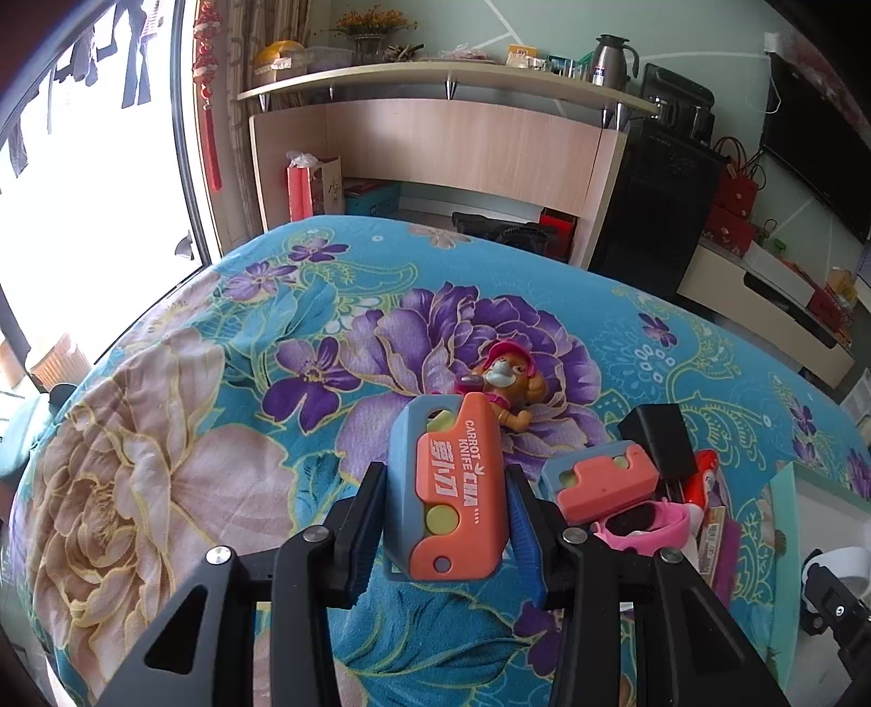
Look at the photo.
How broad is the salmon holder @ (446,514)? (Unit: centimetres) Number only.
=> 3.8
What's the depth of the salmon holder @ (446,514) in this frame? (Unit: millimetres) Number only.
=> 97
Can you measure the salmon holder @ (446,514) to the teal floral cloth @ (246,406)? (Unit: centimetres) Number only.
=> 15.9
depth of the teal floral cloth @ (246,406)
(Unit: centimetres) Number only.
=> 18.9
